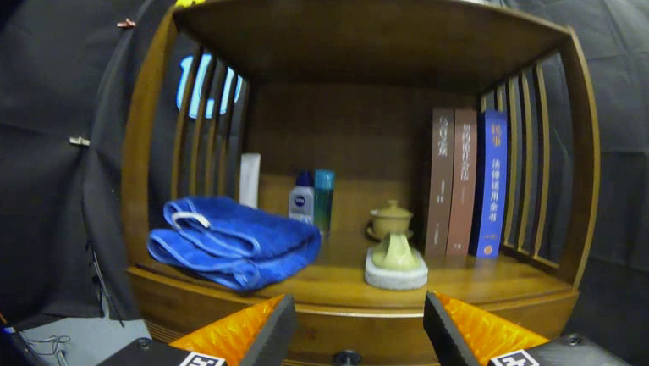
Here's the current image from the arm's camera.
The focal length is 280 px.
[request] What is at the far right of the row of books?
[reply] It is a thick blue book with Chinese characters on its spine.
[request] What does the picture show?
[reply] A wooden shelf with slatted sides holds a blue cloth, some toiletries, a lidded cup and thick books, with a gripper's orange-padded fingers in front.
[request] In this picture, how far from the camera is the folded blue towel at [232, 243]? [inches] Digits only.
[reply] 11.6
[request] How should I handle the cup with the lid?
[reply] Gently, keeping it upright.
